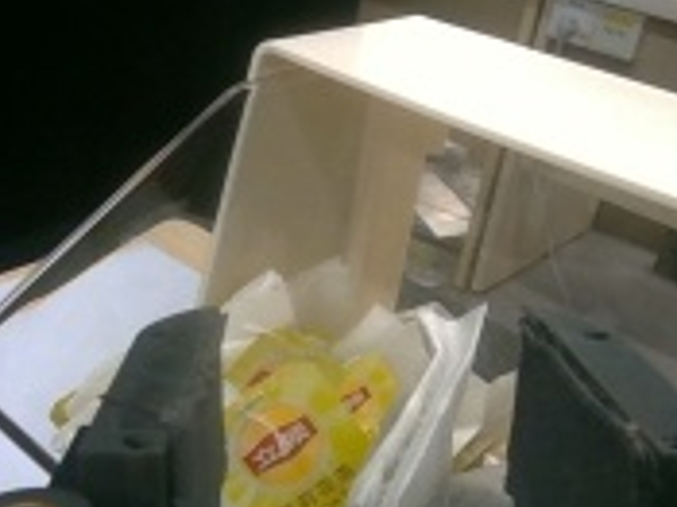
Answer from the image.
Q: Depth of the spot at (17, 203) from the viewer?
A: approximately 1186 mm
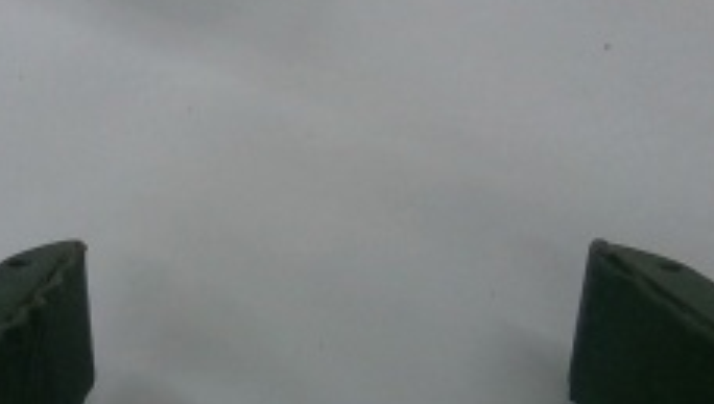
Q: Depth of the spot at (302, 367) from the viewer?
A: approximately 112 mm
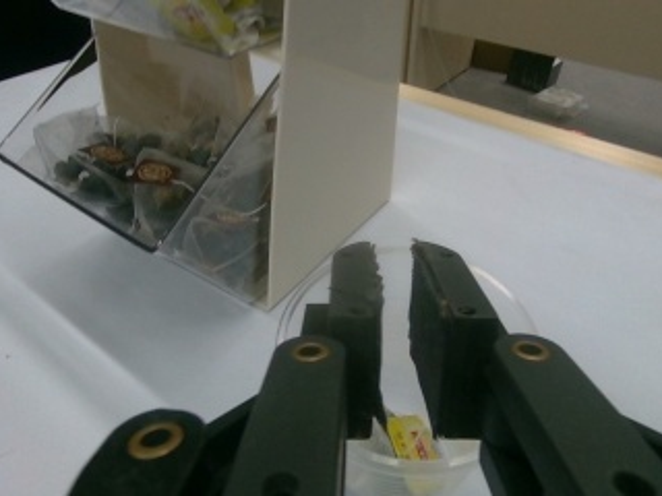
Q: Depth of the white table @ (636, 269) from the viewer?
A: approximately 259 mm
